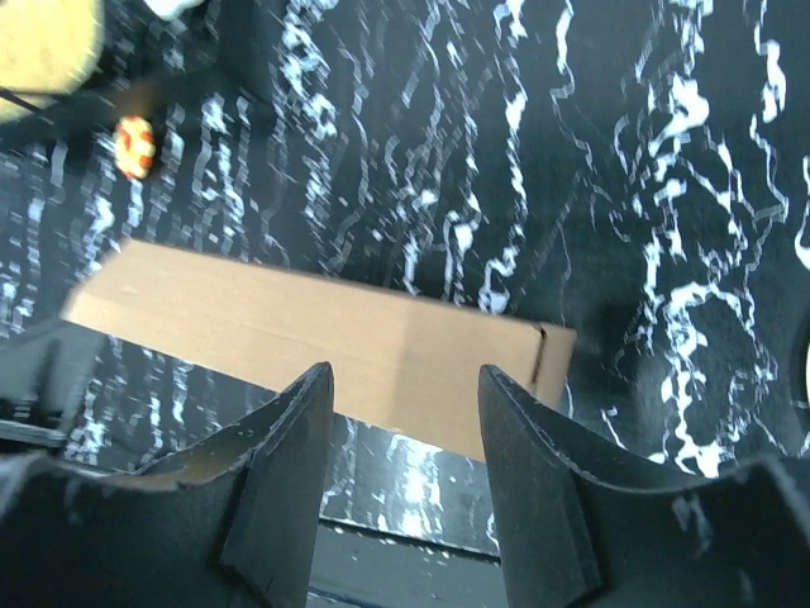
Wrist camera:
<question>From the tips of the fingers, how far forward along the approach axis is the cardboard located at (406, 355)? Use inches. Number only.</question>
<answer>1.7</answer>
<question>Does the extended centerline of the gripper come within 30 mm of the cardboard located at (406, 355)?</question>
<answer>no</answer>
